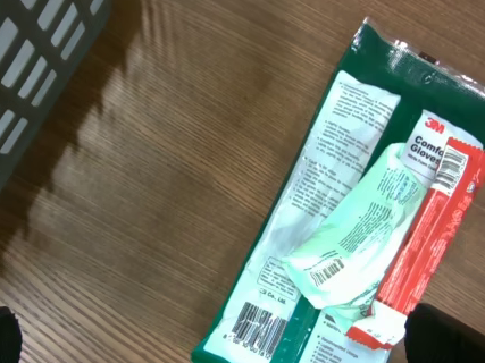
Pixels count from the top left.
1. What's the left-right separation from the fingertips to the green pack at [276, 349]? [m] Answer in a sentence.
Measured left/right from the fingertips, the green pack at [276, 349] sits 0.046 m right.
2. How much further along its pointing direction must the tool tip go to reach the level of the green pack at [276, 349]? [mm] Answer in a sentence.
Along the gripper's pointing direction, the green pack at [276, 349] lies ahead of the fingertips by 123 mm.
